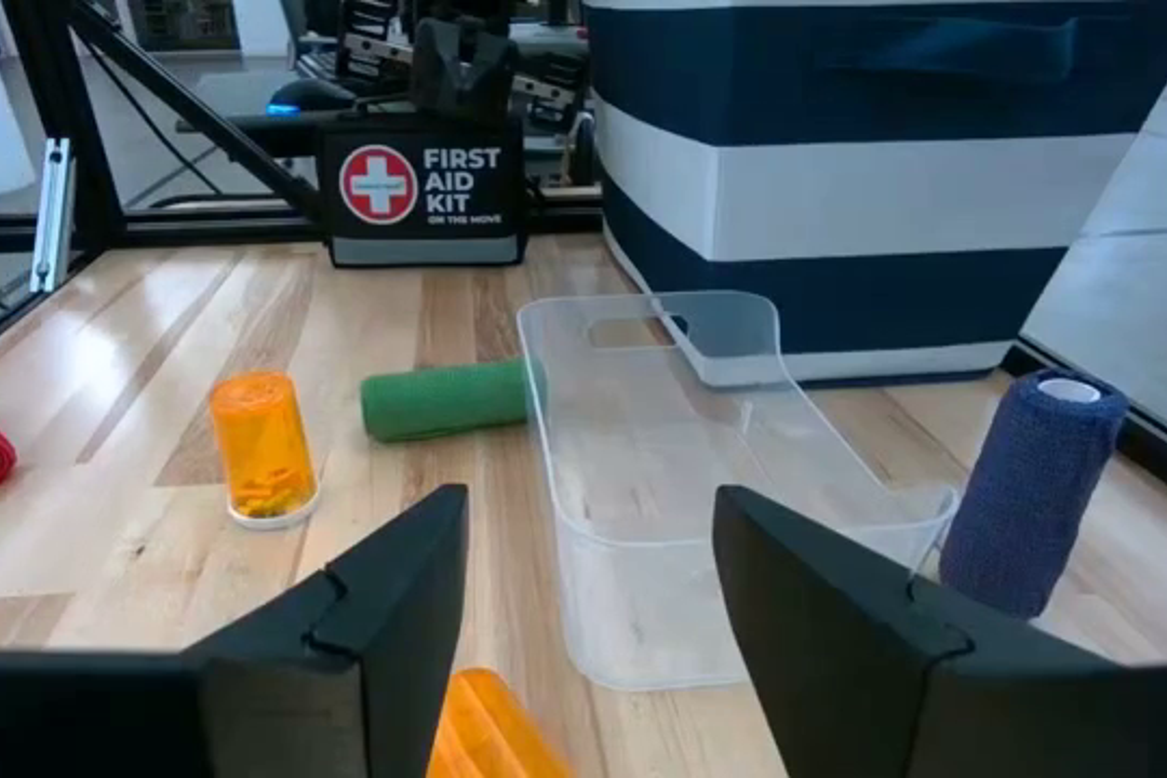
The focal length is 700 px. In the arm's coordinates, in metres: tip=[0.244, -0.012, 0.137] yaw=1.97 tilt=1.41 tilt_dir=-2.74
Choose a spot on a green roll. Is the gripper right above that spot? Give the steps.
Green roll: pixel (441, 400)
Going straight down, the gripper lands: below the picture
Offset right in the picture ≈ -0.060 m
Offset up in the picture ≈ 0.261 m
Picture right, in the arm's axes = (cos(yaw), sin(yaw)) = (cos(1.97), sin(1.97)) = (-0.389, 0.921)
Picture up, in the arm's axes = (-sin(yaw), cos(yaw)) = (-0.921, -0.389)
Move = offset right · picture right + offset up · picture up = -0.060 · (-0.389, 0.921) + 0.261 · (-0.921, -0.389) = (-0.217, -0.157) m
Goal = tip + move = (0.244, -0.012) + (-0.217, -0.157) = (0.027, -0.169) m
Length of the move = √((-0.217)² + (-0.157)²) = 0.268 m
Lined up (within 0.02 m)? 0.268 ≥ 0.02, so no
